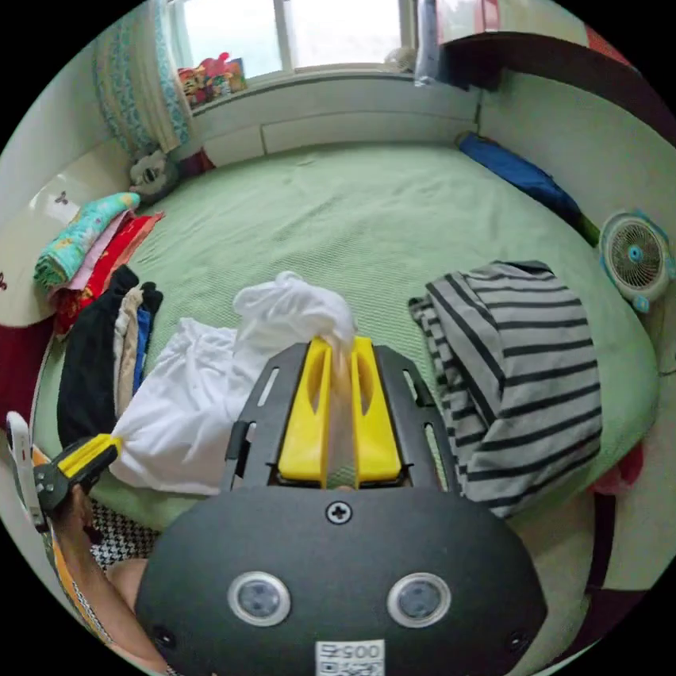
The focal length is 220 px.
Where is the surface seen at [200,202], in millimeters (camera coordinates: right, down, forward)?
(-609, -593, 769)

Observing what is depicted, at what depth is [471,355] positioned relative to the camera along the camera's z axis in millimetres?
246

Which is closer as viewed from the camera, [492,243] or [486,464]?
[486,464]

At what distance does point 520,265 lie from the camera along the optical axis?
311 millimetres

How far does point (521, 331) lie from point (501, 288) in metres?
0.084

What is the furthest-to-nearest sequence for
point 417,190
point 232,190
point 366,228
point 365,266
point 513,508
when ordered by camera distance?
point 232,190 > point 417,190 > point 366,228 > point 365,266 > point 513,508

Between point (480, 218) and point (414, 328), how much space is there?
1.436 feet

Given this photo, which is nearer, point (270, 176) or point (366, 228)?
point (366, 228)

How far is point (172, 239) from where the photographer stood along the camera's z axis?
627 mm

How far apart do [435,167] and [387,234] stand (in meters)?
0.606

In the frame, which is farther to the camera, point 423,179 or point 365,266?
point 423,179

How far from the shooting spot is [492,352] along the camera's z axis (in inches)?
9.14

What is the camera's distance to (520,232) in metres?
0.443

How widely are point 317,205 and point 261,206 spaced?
0.201m

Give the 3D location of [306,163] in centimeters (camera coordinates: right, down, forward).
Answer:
(-15.3, -80.7, 84.3)

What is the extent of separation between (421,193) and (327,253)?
1.345 ft

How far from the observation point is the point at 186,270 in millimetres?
492

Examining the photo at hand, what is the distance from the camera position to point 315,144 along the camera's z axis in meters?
1.028

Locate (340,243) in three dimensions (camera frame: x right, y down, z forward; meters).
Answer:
(0.005, -0.202, 0.454)

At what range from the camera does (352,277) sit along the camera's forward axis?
403 mm

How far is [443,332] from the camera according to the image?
28.7 centimetres

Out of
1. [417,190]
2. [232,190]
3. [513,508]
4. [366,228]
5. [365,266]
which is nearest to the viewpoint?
[513,508]

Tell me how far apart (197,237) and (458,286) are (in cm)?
72.8
